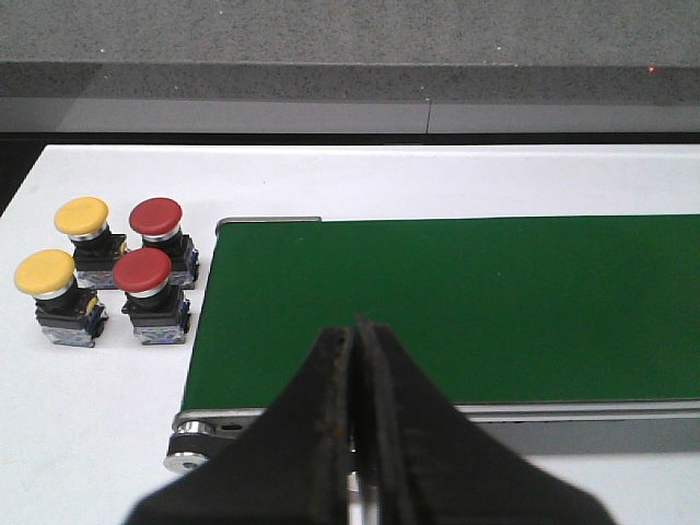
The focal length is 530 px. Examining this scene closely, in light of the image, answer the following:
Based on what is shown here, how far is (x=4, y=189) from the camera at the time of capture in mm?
546

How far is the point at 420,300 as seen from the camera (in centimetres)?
35.5

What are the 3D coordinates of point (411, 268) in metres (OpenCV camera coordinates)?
(0.042, 0.021, 0.373)

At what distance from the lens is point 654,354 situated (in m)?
0.324

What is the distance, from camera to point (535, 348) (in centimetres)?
32.8

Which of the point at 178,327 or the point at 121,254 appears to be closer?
the point at 178,327

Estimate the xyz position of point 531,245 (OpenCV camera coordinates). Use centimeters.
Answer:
(13.0, 0.5, 38.8)

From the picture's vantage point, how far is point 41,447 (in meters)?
0.354

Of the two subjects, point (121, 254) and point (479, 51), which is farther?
point (479, 51)

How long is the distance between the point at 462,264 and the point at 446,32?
295 mm

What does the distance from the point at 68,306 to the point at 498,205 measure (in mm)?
375

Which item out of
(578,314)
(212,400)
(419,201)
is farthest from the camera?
(419,201)

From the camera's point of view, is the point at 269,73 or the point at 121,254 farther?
the point at 269,73

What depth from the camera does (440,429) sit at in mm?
76

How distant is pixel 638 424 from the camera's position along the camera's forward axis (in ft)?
1.051

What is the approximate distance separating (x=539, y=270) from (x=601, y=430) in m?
0.106

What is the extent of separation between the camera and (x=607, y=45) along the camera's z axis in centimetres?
53.5

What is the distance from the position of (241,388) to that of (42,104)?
0.419 m

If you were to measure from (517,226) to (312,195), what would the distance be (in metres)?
0.208

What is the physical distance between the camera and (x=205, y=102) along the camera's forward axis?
55.0cm

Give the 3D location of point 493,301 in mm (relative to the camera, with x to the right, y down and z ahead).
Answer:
(94, 41, 353)

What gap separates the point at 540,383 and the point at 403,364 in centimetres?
24.5

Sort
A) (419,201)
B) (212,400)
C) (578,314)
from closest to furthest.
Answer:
(212,400), (578,314), (419,201)
